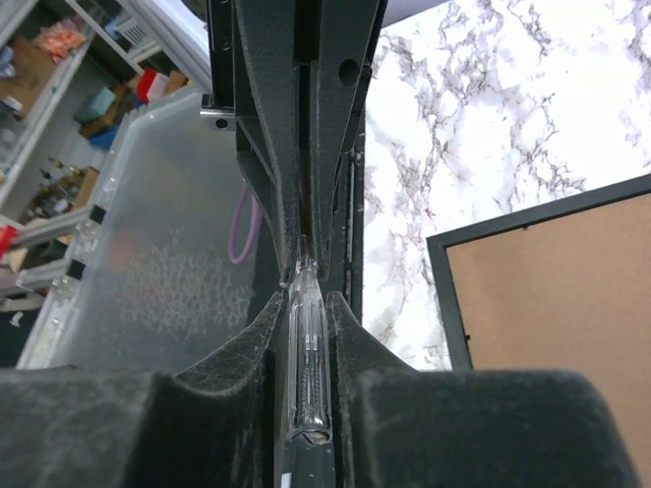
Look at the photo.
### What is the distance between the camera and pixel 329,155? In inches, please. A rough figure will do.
approx. 6 inches

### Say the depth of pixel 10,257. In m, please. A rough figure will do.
approx. 0.90 metres

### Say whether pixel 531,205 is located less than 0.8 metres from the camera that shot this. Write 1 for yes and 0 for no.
1

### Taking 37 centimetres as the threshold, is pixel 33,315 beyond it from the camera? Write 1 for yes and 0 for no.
1

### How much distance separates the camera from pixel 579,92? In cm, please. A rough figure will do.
approx. 41 centimetres

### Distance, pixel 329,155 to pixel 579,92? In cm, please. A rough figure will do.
approx. 39 centimetres

